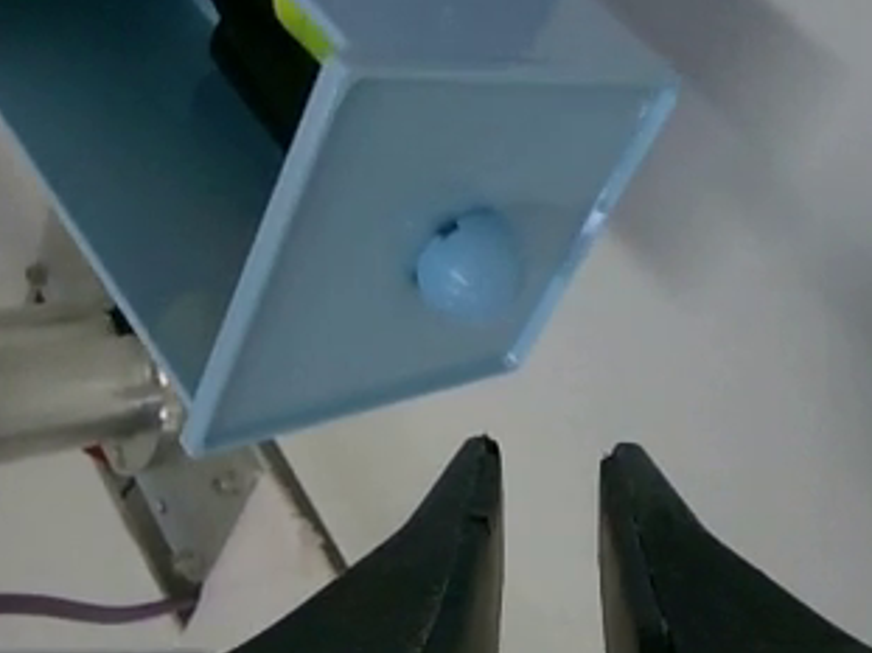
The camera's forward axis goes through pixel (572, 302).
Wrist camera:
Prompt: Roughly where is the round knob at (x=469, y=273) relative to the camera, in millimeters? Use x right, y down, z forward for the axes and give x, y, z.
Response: (-17, -5, 184)

